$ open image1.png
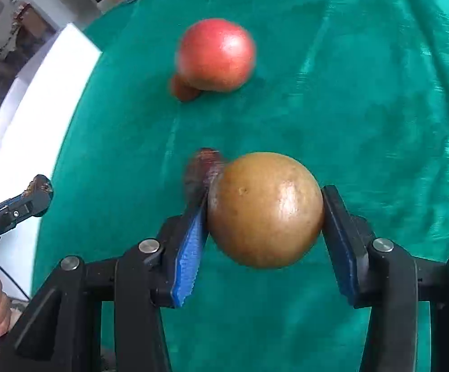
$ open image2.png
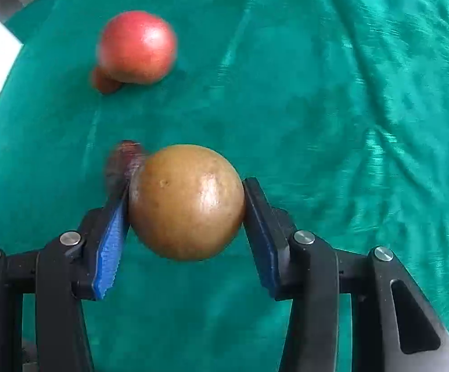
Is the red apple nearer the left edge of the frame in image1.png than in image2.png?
no
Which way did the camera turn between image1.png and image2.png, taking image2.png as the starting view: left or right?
left
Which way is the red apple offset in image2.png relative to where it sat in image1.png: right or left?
left
